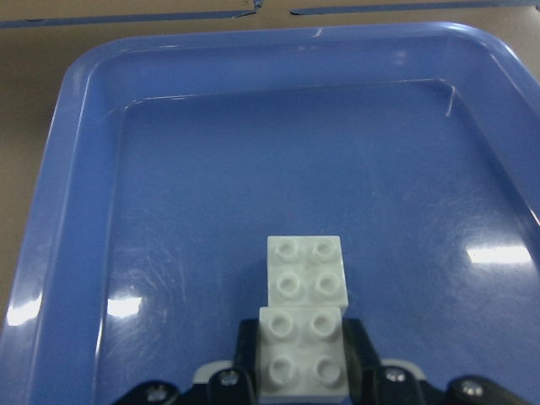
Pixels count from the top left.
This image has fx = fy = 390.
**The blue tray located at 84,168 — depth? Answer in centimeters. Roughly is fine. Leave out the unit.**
19

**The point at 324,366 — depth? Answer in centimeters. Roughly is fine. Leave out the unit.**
14

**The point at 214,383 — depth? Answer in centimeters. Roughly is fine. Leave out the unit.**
11

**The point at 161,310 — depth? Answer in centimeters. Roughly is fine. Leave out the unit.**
17

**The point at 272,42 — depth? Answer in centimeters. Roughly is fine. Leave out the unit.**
24

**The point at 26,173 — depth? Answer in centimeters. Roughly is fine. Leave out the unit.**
22

